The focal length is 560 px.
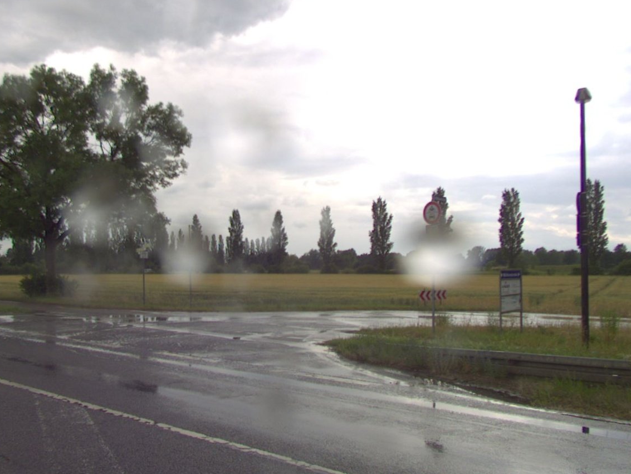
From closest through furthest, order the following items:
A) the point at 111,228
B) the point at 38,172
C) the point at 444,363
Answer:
the point at 444,363 → the point at 38,172 → the point at 111,228

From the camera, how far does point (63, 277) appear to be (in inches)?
1175

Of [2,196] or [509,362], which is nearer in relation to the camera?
[509,362]

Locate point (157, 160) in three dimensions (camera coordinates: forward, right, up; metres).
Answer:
(30.38, -8.84, 4.17)

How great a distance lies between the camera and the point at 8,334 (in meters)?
13.3

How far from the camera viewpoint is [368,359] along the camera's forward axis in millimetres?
9988

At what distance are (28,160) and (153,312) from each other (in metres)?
12.4

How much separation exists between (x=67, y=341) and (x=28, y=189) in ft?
59.4

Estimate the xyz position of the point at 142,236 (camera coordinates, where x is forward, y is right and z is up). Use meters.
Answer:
(27.72, -8.88, 0.05)

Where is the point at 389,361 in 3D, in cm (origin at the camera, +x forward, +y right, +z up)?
(984, 126, -209)

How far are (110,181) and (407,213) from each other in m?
15.4

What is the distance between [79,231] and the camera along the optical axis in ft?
120

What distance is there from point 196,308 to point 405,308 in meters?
10.4

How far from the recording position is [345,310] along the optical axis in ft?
87.5

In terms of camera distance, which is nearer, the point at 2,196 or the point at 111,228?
the point at 2,196

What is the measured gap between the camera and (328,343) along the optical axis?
12.7m

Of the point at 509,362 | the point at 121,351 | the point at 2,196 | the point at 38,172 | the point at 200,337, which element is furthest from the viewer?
the point at 2,196

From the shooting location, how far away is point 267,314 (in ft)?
77.2

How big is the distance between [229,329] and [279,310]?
8949 millimetres

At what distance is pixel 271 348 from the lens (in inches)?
458

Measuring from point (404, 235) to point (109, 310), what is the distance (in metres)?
13.9

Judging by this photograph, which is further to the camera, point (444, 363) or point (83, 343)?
point (83, 343)

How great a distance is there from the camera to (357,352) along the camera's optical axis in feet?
35.1
